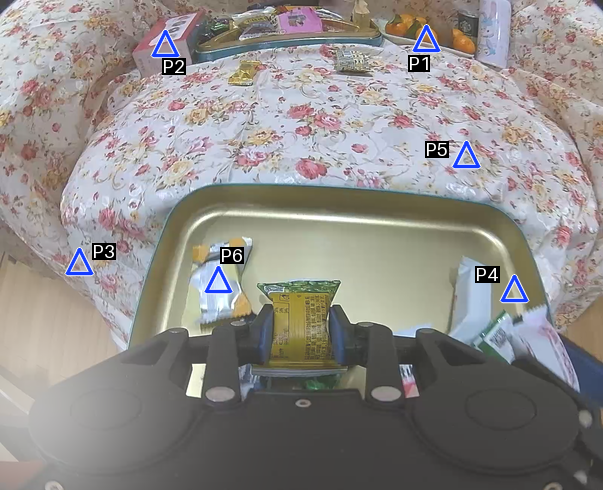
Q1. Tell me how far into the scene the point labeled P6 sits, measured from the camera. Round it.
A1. Depth: 0.19 meters.

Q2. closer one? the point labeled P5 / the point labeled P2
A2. It looks like the point labeled P5 is nearer.

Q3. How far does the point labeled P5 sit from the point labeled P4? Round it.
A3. Just about 0.14 meters.

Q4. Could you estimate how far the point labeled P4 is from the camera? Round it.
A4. I'd estimate 0.20 meters.

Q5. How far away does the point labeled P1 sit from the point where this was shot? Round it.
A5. Close to 0.35 meters.

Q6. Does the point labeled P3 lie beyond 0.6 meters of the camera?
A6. no

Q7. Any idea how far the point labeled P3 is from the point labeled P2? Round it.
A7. It's about 0.35 meters.

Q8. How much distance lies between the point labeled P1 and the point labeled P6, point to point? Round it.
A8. Best guess: 0.50 meters.

